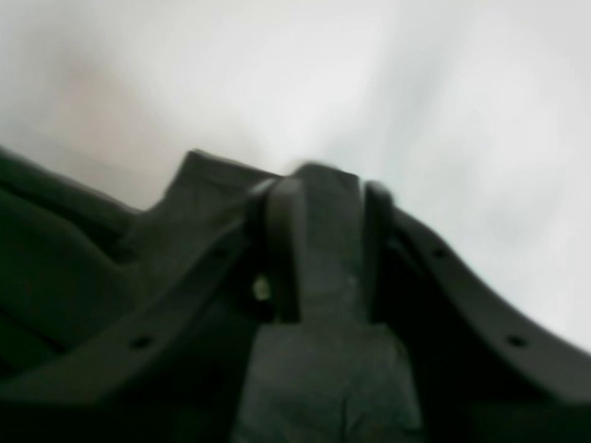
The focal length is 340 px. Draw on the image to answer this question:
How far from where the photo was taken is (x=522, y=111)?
215 millimetres

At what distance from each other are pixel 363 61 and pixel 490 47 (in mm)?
89

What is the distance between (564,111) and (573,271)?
0.357 feet

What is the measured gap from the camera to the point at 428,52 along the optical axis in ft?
0.740

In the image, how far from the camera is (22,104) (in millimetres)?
251

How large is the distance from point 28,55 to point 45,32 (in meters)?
0.020

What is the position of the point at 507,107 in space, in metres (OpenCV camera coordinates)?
(0.145, -0.078, 0.216)

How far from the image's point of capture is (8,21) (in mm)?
258

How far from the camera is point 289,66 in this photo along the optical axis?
233mm

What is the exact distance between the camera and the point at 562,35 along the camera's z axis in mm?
218

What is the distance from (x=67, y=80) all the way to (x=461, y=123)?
0.893 ft

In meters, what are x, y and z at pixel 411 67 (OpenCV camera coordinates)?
(0.080, -0.106, 0.226)

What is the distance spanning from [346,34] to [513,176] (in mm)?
150

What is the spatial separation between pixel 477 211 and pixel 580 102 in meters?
0.108

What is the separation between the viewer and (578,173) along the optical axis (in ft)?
0.679

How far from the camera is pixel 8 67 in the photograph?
0.836 ft

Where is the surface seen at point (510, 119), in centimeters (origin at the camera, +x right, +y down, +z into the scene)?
(14.6, -7.0, 21.5)

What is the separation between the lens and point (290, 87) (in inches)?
9.13
